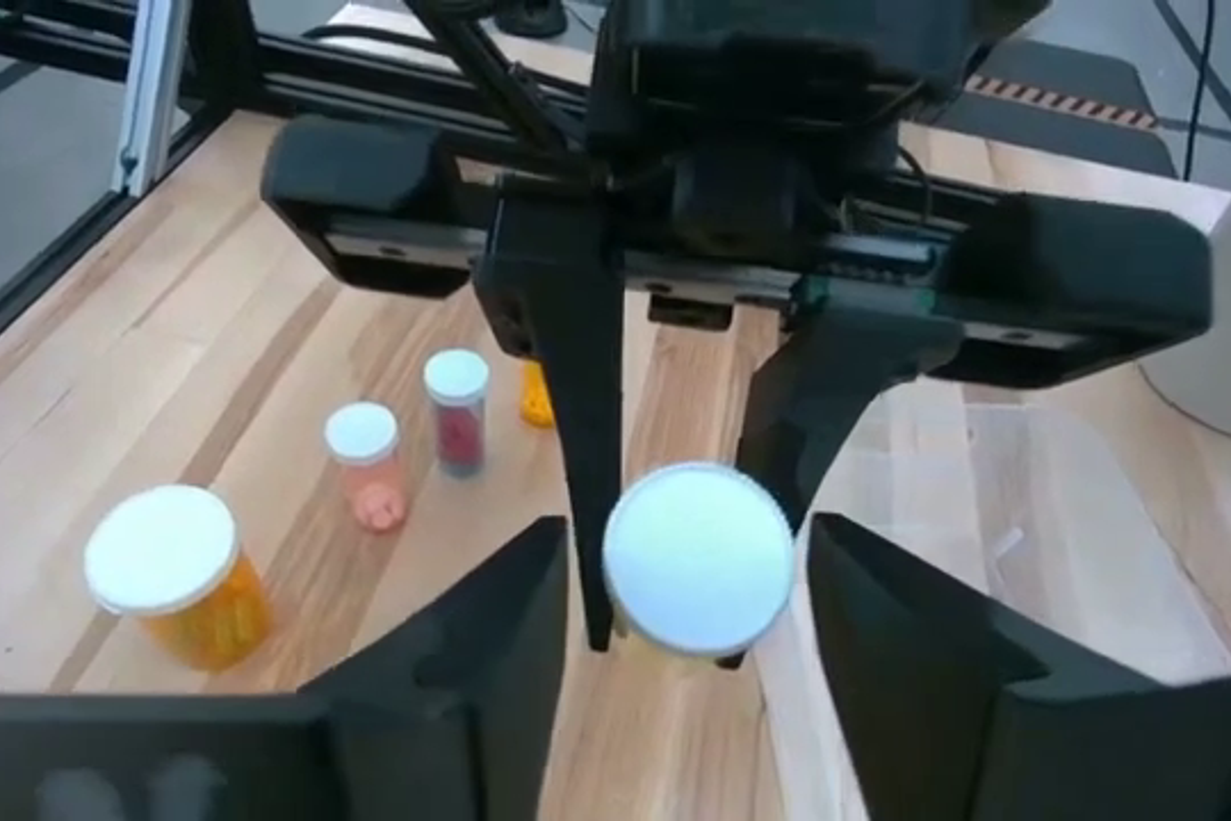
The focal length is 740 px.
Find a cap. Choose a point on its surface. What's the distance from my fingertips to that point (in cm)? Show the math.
Where the fingertips would meet: at (662, 541), depth ≈ 10.9 cm
Cap: at (700, 555), depth ≈ 10.2 cm
Forward = object depth - fingertip depth = 10.2 - 10.9 = -0.7 cm
Right of the fingertips ≈ 0.5 cm
Down from the fingertips ≈ 0.1 cm
Straight-line distance = √(forward² + right² + down²) = √((-0.7)² + 0.5² + 0.1²) = 0.9 cm
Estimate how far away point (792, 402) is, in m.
0.152
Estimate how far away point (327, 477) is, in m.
0.337
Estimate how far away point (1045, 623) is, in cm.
33.1
